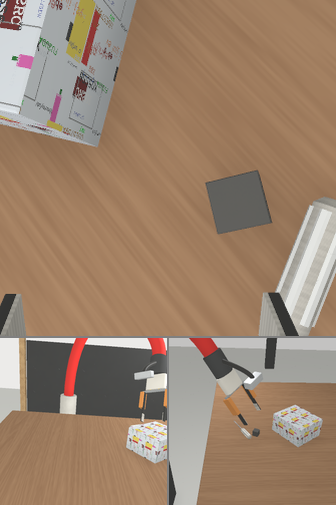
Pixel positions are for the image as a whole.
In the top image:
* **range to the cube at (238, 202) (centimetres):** 18
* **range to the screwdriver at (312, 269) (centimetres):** 17
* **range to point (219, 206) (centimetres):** 18
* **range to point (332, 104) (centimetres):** 19
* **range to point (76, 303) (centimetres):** 21
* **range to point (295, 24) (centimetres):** 20
